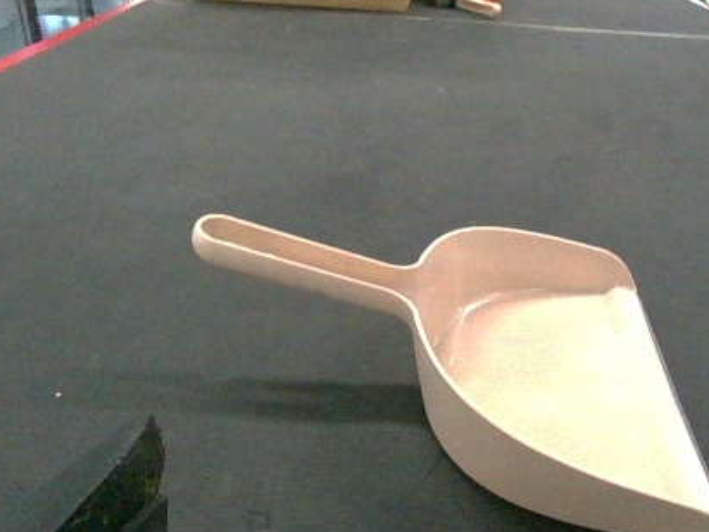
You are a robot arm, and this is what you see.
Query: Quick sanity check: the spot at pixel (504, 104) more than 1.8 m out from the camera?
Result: Nope.
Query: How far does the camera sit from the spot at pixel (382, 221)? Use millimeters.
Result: ~613 mm.
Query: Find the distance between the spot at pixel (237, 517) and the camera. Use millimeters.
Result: ~337 mm.
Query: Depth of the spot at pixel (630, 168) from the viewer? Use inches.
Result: ~29.2 in.
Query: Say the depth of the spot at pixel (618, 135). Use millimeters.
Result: ~832 mm.
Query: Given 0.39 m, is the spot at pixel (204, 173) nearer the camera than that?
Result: Nope.
